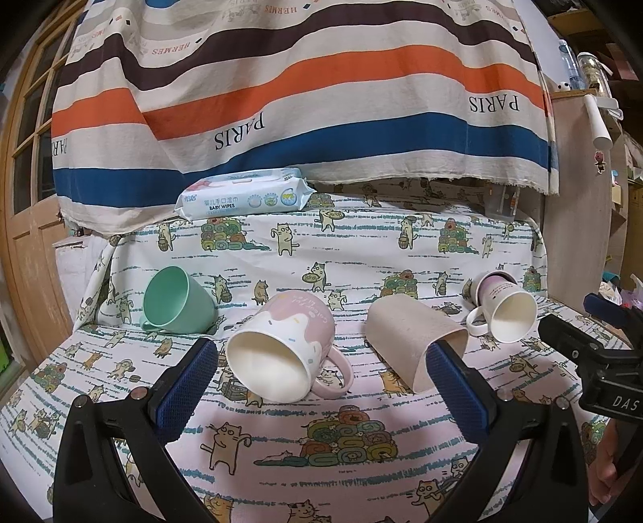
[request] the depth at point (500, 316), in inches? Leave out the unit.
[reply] 12
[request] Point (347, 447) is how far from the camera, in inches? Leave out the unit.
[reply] 6
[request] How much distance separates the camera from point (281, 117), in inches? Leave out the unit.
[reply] 14
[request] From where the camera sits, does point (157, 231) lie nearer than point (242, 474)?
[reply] No
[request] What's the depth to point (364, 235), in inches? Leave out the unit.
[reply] 15
